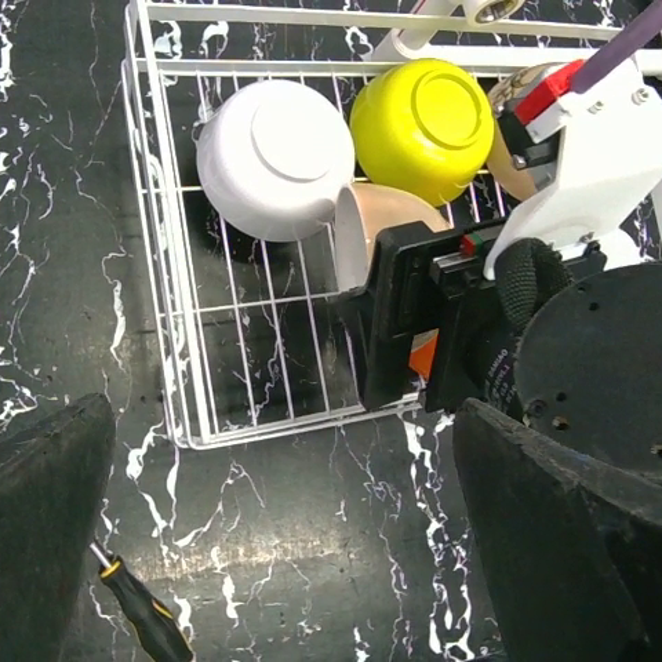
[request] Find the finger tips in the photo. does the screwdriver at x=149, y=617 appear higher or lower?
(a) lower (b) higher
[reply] (a) lower
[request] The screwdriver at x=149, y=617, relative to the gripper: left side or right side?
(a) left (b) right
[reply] (a) left
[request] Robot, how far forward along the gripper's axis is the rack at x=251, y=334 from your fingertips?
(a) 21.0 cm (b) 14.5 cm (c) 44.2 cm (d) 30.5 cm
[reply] (a) 21.0 cm
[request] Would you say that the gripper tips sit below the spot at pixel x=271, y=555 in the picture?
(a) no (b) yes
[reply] (a) no
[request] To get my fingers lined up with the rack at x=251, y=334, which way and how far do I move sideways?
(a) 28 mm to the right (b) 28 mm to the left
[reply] (b) 28 mm to the left
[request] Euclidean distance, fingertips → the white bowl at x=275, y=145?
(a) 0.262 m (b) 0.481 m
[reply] (a) 0.262 m
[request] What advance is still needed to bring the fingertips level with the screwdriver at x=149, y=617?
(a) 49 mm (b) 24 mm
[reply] (b) 24 mm
